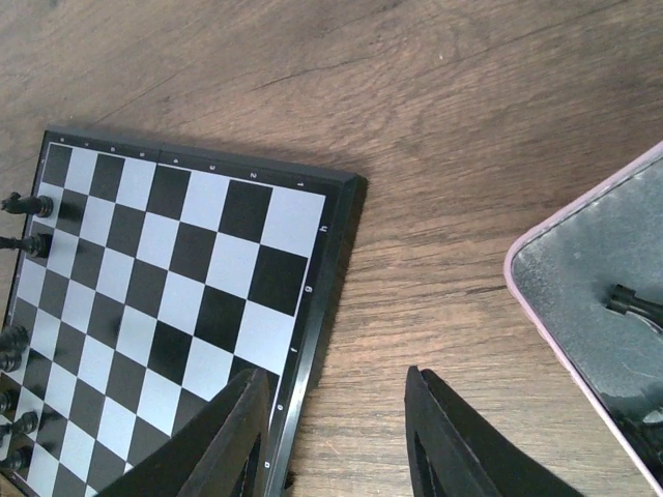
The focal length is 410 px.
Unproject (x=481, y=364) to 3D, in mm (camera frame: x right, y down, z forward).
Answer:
(69, 53, 183)

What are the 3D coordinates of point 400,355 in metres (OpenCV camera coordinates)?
(0.035, 0.053, 0.200)

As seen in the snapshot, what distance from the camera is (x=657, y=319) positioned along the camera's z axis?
14.9 centimetres

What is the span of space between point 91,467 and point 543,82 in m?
0.352

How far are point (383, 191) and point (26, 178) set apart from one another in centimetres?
34.0

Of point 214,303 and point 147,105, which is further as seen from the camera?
point 147,105

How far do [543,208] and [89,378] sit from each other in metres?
0.299

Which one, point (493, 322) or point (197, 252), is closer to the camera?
point (493, 322)

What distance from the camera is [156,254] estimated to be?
0.257m

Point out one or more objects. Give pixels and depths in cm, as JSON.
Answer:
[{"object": "pink square tray", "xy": [580, 269], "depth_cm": 16.7}, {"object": "bare wooden bench", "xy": [435, 124], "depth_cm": 20.0}]

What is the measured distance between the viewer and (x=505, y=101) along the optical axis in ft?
0.611

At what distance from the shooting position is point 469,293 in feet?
0.616

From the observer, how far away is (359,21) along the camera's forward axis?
8.79 inches

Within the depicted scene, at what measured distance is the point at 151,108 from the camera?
29.4 centimetres

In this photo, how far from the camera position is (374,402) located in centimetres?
20.4

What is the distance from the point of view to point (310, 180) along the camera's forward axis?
211mm

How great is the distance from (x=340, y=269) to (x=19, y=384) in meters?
0.288

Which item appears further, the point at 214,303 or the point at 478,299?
the point at 214,303
